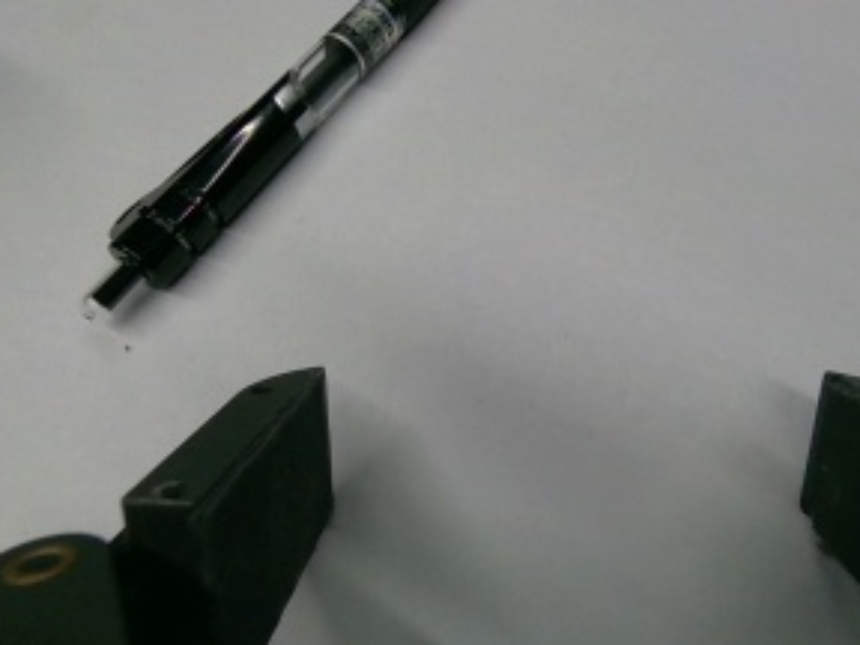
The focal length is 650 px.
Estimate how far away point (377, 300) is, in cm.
12.2
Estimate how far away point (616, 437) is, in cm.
10.8
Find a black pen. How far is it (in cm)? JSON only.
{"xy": [171, 222], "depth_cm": 11.9}
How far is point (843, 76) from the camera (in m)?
0.152
